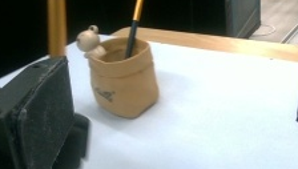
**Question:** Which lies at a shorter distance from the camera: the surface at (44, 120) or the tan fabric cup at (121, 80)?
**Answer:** The nearer one is the surface at (44, 120).

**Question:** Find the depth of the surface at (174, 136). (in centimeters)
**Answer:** Estimated at 30.6 centimeters.

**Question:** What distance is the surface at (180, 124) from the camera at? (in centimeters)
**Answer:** Estimated at 32.2 centimeters.

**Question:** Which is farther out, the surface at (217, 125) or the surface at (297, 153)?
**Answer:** The surface at (217, 125).

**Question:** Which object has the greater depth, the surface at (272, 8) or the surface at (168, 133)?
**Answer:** I think the surface at (272, 8).

